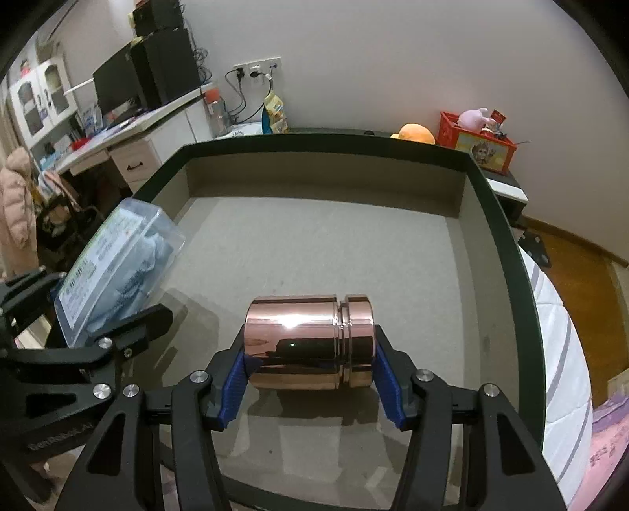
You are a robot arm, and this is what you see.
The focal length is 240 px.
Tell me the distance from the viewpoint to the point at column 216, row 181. Around 22.4 centimetres.
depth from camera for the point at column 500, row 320 It's about 9.7 centimetres away.
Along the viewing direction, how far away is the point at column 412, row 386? 7.0 centimetres.
